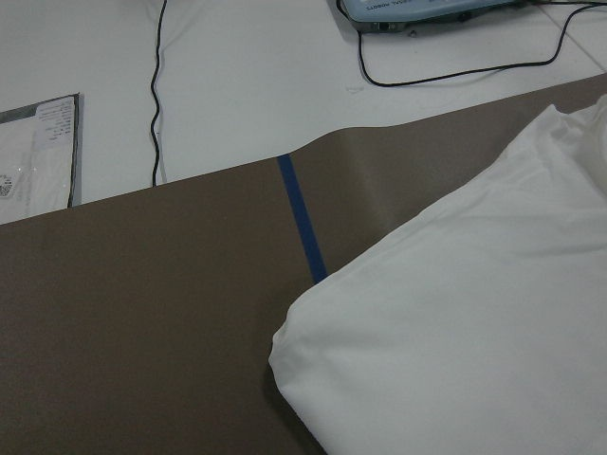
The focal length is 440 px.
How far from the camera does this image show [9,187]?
0.509 m

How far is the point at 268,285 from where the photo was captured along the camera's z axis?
295 mm

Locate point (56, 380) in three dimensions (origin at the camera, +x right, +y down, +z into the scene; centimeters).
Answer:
(-15.4, 9.4, 27.4)

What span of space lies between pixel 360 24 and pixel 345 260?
432mm

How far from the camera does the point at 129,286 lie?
0.305m

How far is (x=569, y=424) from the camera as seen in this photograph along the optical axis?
23.2cm

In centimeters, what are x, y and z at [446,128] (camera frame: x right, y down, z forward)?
(11.5, -8.3, 35.8)

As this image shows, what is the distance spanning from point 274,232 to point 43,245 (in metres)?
0.176

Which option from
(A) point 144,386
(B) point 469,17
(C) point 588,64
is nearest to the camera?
(A) point 144,386

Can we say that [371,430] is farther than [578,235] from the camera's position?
No

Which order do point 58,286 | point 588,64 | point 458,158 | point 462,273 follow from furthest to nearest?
point 588,64
point 458,158
point 58,286
point 462,273

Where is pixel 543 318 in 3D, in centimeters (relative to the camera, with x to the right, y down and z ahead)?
(14.5, 5.3, 26.5)

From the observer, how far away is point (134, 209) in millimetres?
342

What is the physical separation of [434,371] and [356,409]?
0.051 m

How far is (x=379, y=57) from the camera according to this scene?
0.580 meters

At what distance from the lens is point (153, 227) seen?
13.03 inches

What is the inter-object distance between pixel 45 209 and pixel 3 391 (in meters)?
0.266

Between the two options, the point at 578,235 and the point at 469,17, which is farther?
the point at 469,17

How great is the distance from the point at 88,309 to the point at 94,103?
38.2 cm

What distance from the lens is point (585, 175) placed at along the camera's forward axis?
319mm

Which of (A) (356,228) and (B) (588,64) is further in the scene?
(B) (588,64)

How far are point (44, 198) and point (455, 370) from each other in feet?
1.524

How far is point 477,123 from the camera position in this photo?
1.174 ft
